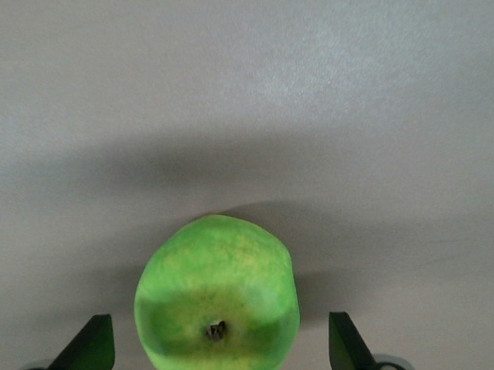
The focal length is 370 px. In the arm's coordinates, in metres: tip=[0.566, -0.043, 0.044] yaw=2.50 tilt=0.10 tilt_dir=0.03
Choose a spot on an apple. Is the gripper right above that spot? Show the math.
Apple: pixel (216, 337)
Spot straight below the gripper: (221, 320)
Offset right in the picture ≈ 0.000 m
Offset up in the picture ≈ 0.001 m
Picture right, in the arm's axes = (cos(yaw), sin(yaw)) = (cos(2.50), sin(2.50)) = (-0.801, 0.598)
Picture up, in the arm's axes = (-sin(yaw), cos(yaw)) = (-0.598, -0.801)
Move = offset right * picture right + offset up * picture up = 0.000 * (-0.801, 0.598) + 0.001 * (-0.598, -0.801) = (-0.001, -0.001) m
New position = tip + move = (0.566, -0.043) + (-0.001, -0.001) = (0.565, -0.044) m
Distance to move = sqrt((-0.001)^2 + (-0.001)^2) = 0.001 m
Lined up (within 0.02 m)? 0.001 < 0.02, so yes
